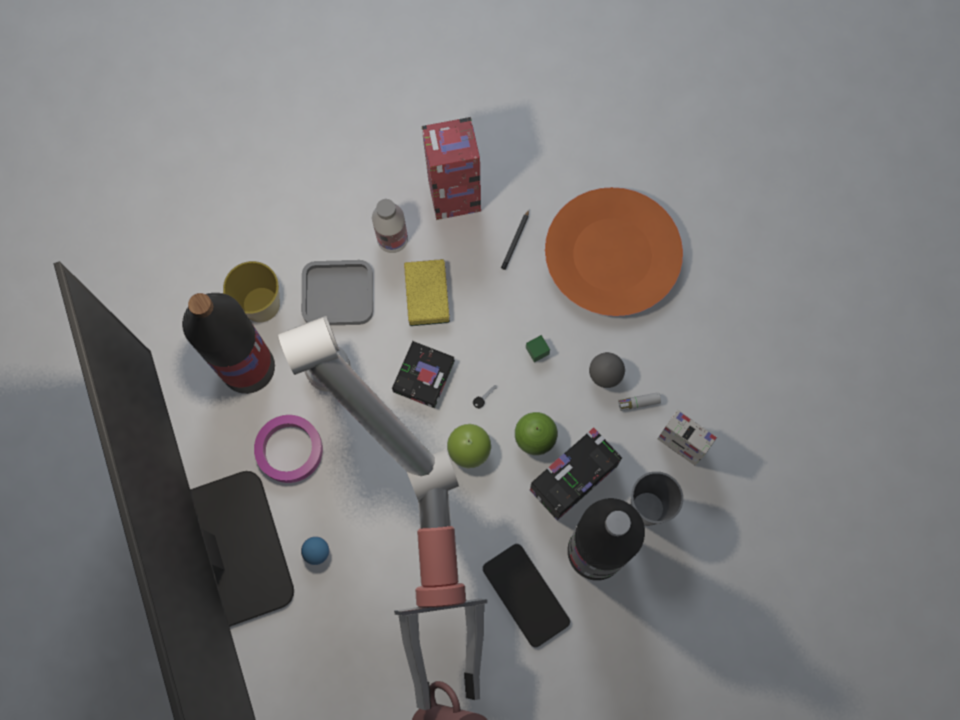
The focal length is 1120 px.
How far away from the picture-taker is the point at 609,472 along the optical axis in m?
1.713

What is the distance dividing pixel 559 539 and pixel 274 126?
33.42 inches

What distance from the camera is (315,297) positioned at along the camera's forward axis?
182.0 cm

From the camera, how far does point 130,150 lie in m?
1.901

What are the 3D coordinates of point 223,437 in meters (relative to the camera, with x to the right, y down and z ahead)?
(-0.404, 0.122, 1.759)

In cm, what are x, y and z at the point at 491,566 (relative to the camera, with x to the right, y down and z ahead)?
(1.7, 31.3, 169.0)

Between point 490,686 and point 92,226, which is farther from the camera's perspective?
point 92,226

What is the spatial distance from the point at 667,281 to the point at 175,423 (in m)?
0.818

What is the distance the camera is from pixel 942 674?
5.405 ft

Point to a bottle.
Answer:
(228, 342)

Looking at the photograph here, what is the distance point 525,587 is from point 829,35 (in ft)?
3.586

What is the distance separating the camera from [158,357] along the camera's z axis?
1.797 meters

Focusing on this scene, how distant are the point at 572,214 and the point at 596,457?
42.4 cm

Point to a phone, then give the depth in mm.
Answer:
[526, 595], 1677 mm

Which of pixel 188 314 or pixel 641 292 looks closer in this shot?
pixel 188 314

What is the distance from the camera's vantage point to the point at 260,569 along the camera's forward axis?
169.0 centimetres

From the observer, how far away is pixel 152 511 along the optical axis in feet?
4.366

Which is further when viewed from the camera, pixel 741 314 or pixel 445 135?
pixel 741 314

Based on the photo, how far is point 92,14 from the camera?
197.6cm
